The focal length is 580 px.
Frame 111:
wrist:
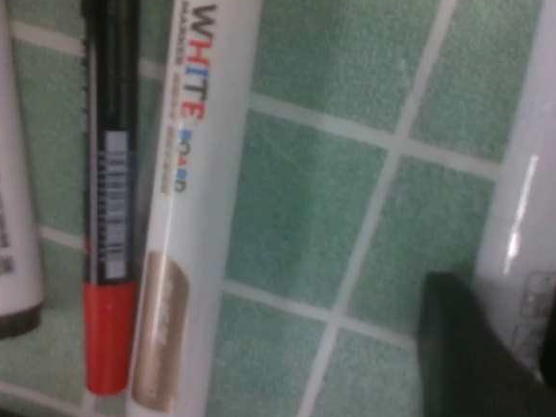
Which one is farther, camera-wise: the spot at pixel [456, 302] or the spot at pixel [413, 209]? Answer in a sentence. The spot at pixel [413, 209] is further away.
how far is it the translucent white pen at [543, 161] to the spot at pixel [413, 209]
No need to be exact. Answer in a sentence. I'd say 3 centimeters.
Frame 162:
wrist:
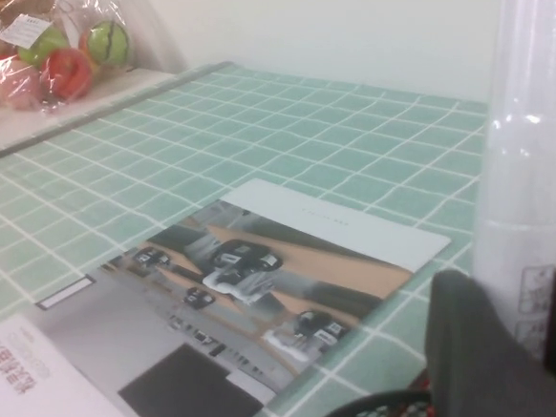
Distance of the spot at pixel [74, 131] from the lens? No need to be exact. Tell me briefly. 84 centimeters.
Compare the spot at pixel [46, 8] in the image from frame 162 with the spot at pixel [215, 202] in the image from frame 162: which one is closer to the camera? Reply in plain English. Going with the spot at pixel [215, 202] in the image from frame 162.
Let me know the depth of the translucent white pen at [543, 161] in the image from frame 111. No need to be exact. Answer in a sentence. That's 11 centimeters.
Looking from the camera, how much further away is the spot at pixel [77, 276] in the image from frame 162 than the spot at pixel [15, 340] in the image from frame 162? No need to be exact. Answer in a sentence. The spot at pixel [77, 276] in the image from frame 162 sits 6 centimeters further back.
